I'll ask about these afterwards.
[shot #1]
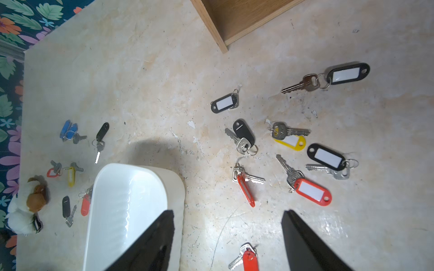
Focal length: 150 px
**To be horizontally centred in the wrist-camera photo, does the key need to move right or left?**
left

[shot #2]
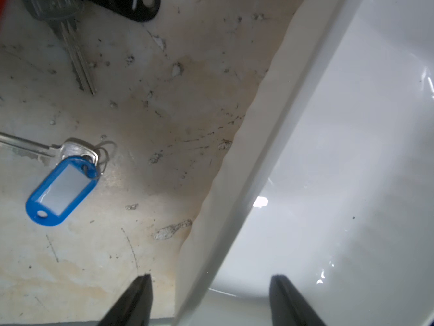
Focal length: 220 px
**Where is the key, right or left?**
left

